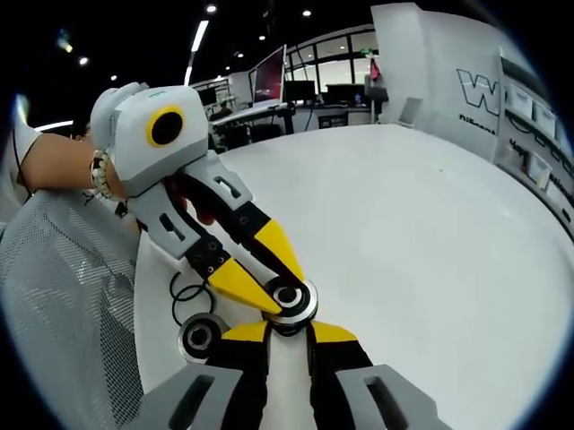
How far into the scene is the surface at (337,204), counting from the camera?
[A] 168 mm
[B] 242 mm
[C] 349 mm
[B] 242 mm
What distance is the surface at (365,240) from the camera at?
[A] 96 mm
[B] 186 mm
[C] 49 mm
[B] 186 mm
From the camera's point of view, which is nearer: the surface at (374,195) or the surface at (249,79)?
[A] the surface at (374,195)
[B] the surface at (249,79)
[A] the surface at (374,195)
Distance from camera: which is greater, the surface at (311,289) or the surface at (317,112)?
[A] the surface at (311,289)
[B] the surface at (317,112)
[B] the surface at (317,112)
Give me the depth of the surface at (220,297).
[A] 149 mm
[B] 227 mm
[A] 149 mm
